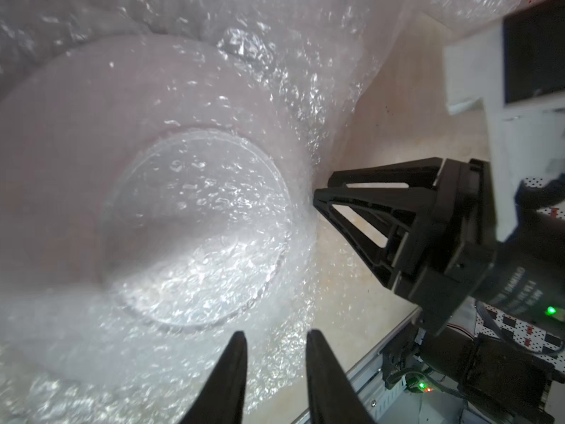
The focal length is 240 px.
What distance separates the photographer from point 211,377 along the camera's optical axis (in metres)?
0.070

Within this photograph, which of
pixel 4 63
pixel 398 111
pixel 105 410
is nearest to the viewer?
pixel 4 63

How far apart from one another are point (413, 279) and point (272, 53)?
157 millimetres

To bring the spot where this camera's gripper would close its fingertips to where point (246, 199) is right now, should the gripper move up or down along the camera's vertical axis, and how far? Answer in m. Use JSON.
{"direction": "up", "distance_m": 0.057}

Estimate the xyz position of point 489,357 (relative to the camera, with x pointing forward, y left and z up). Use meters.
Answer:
(0.311, -0.261, -0.172)

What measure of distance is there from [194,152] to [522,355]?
42.1 centimetres

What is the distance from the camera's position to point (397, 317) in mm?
359

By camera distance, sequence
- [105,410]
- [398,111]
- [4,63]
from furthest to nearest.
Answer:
[398,111] > [105,410] > [4,63]

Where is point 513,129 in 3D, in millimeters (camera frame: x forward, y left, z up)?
(106, -100, 34)

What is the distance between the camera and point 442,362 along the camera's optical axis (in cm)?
34.5

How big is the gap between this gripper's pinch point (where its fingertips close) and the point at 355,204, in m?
0.103

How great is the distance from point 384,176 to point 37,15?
0.201 meters

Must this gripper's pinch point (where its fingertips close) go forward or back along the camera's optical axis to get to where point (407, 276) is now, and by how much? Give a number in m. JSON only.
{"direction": "forward", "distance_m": 0.055}

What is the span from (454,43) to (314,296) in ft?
0.676

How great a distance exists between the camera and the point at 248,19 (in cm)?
13.4

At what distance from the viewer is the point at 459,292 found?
0.124 meters

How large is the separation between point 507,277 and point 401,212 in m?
0.058

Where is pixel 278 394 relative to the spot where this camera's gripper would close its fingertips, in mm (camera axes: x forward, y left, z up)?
(136, 2, -116)

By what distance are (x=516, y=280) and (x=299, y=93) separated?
6.36 inches

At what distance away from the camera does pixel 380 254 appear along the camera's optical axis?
0.559 ft

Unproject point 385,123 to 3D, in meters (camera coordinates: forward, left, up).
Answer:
(0.265, -0.112, 0.091)

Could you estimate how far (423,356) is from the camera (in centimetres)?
36.9

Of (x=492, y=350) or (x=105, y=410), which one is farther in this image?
(x=492, y=350)

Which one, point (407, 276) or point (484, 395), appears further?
point (484, 395)

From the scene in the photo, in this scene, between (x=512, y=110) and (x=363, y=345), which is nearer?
(x=512, y=110)

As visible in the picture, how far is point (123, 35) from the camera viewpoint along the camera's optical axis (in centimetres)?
10.5

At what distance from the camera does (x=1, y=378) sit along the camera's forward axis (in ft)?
0.332
